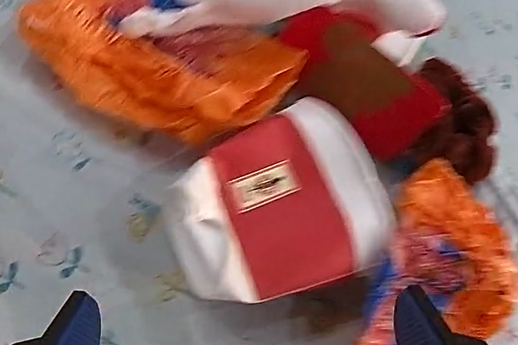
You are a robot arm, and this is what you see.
> To move the view from the crumpled orange wrapper at (454, 251) over to the red-and-white packet at (281, 208), should the camera pan right or left?
Left
> Which side of the red-and-white packet at (281, 208) needs a block so the crumpled orange wrapper at (454, 251) can't slide sideways into it, right or left, from the camera's view?
Right
> Which edge of the photo, right or left, is the orange snack bag at (159, 59) farther from?
Right
> Would the NumPy slice img[:, img.shape[1] // 2:] include the part of the red carton at (369, 82)?
Yes
> Which edge of the photo, right or left, is the orange snack bag at (159, 59) nearer to?
Left
